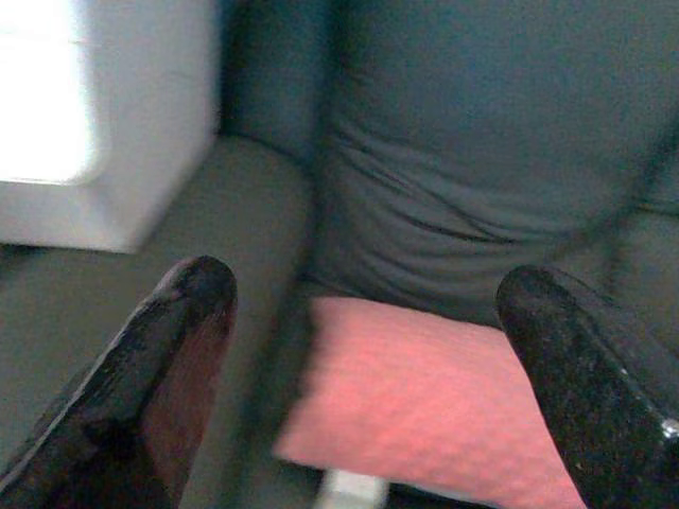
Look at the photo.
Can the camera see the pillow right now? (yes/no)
yes
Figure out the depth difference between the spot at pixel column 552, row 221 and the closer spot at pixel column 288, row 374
12.9 cm
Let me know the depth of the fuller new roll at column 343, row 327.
I'd need a view that shows the fuller new roll, and this one doesn't.
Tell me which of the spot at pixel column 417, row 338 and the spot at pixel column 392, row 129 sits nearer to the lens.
the spot at pixel column 417, row 338
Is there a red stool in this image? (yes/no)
no
